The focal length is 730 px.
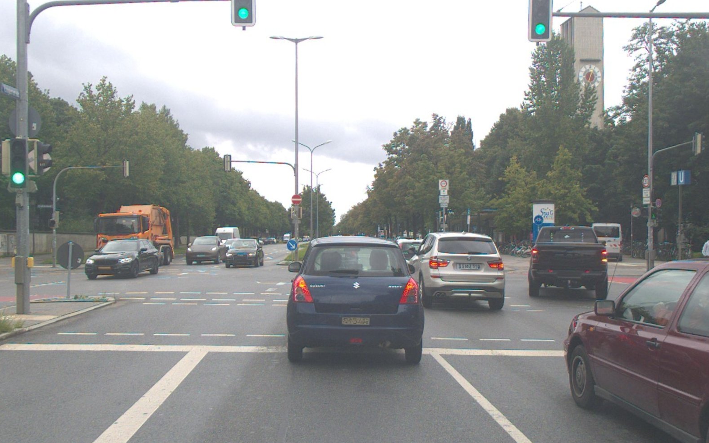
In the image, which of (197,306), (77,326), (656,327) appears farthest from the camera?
(197,306)

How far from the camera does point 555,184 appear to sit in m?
49.3

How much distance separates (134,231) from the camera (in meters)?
38.3

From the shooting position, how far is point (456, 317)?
14380 mm

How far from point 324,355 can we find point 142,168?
1986 inches

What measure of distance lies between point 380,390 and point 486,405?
1.35 m

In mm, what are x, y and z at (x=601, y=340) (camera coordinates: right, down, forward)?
(2149, 995, 6377)

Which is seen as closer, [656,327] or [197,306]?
[656,327]

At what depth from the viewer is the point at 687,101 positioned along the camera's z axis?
49.8 meters

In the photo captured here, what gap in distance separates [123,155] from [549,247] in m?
40.2

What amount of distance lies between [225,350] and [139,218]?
30.5 m

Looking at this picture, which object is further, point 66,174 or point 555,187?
point 66,174

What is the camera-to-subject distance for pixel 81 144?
52.0 m

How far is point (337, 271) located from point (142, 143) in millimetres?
47117

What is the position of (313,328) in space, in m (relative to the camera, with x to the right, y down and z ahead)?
(-0.47, 1.15, 8.16)

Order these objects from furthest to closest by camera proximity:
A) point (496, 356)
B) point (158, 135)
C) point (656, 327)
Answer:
point (158, 135)
point (496, 356)
point (656, 327)

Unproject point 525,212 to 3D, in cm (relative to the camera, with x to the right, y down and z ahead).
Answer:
(1336, -66, 5734)

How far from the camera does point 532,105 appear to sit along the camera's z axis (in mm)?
75048

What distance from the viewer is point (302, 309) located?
8271 mm

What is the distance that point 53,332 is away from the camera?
11.2 metres

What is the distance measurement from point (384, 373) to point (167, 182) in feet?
183

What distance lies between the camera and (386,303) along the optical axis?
8.26 metres

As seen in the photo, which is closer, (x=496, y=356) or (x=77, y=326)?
(x=496, y=356)
